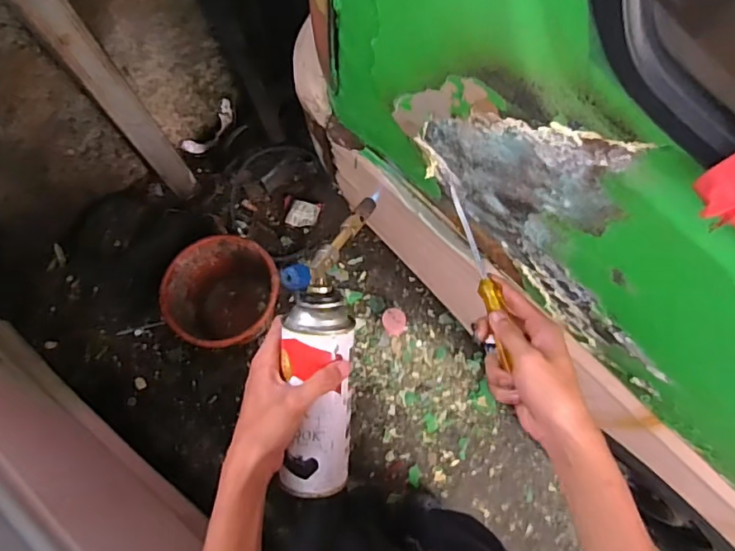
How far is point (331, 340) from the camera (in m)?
0.469
